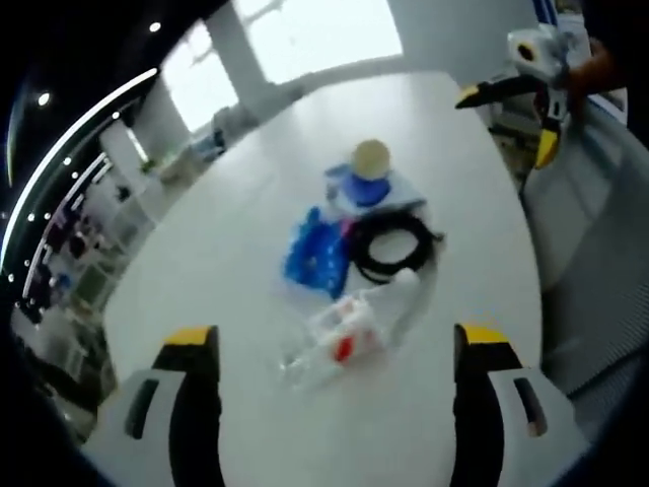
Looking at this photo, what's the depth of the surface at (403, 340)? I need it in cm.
Looks like 20 cm.

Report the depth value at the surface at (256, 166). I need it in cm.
Estimated at 66 cm.

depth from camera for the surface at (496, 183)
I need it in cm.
The depth is 29 cm.

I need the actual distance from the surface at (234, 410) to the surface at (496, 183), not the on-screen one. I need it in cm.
Close to 53 cm.

